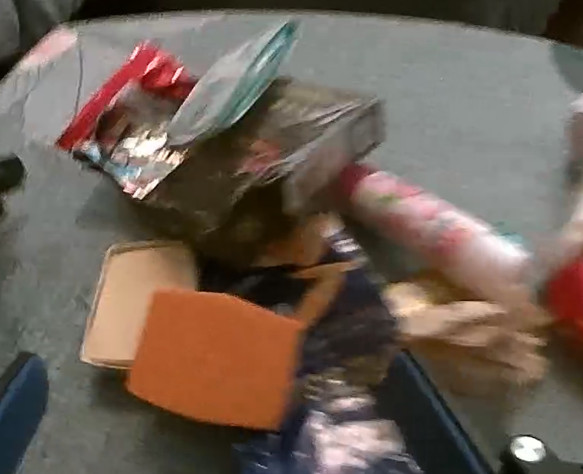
| distance point <578, 403> to point <454, 415> (mm) | 97 |
| shallower of point <570, 69> and point <227, 99> | point <227, 99> |
| point <578, 403> distance from viewpoint (mm) | 143 |
| point <231, 383> compared to point <15, 211>, nearer | point <231, 383> |
| point <454, 415> distance from viewpoint (mm) | 87 |
